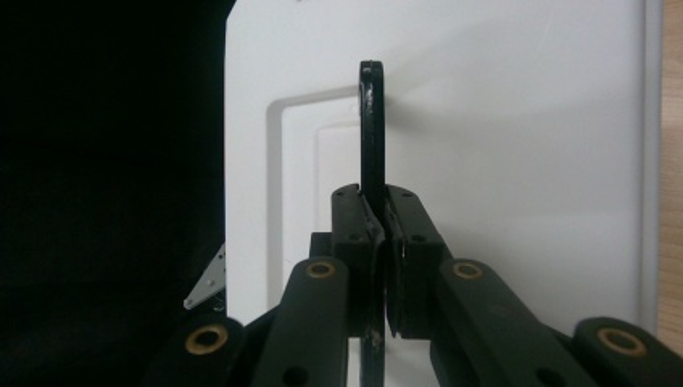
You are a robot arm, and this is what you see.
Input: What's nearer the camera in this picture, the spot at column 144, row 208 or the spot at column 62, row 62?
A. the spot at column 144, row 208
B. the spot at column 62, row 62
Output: B
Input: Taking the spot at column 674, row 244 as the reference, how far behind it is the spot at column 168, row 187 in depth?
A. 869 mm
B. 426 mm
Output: A
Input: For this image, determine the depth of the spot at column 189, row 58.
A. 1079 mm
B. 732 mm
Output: A
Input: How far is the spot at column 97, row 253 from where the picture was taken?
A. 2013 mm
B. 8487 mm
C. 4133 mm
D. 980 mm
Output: D
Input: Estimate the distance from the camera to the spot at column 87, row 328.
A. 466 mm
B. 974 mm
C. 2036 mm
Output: B
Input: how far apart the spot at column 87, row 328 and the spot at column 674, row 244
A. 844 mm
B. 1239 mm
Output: B
